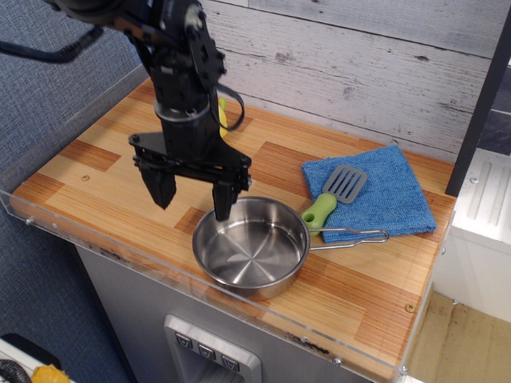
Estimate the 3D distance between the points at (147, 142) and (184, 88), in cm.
8.0
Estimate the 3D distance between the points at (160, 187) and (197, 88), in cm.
10.8
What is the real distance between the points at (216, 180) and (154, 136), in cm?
6.4
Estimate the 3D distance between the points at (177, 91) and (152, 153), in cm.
8.2
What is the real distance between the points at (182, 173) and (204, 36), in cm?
12.6
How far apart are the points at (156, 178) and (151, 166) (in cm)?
1.2
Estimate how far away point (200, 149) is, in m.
0.370
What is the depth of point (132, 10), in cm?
23.0
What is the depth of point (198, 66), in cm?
31.2
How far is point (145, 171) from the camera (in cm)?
39.7
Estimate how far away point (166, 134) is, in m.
0.363
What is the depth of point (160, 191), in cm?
41.6
